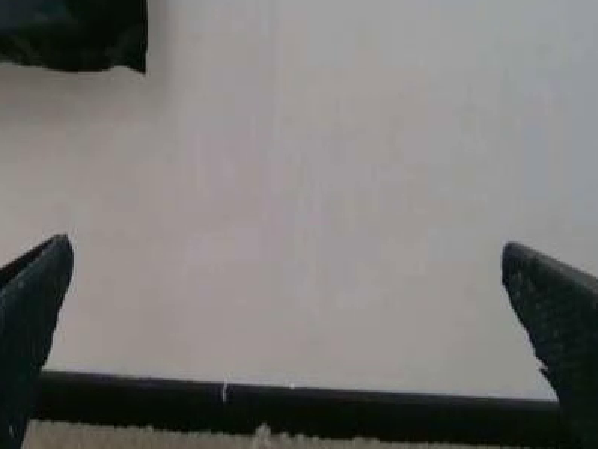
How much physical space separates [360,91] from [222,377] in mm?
271

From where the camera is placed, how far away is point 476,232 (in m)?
0.502

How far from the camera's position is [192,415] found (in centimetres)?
53.0

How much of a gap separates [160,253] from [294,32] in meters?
0.203

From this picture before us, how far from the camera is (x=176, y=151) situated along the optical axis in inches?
17.22

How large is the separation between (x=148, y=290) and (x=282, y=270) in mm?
138

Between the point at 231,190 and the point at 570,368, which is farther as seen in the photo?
the point at 231,190

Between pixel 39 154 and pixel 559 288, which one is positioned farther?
pixel 39 154

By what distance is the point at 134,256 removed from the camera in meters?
0.470

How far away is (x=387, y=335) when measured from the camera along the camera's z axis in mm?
534

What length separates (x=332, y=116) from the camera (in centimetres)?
44.4

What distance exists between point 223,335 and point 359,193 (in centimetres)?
17.9

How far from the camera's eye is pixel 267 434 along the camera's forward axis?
54.5 centimetres

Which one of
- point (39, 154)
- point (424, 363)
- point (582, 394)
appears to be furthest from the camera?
point (424, 363)

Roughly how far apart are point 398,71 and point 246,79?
5.16 inches

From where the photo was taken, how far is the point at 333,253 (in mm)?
492

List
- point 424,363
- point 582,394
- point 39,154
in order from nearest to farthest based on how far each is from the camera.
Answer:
point 582,394, point 39,154, point 424,363

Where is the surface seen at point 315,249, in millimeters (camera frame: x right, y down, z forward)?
(15, 18, 488)

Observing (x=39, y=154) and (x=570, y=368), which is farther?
(x=39, y=154)

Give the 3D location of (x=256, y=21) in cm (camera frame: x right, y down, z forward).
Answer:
(-3.6, -12.7, 40.8)

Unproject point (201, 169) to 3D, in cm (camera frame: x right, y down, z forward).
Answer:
(-9.1, -3.8, 44.6)

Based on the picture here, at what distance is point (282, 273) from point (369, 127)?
13.6 centimetres

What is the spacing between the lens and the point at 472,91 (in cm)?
45.2
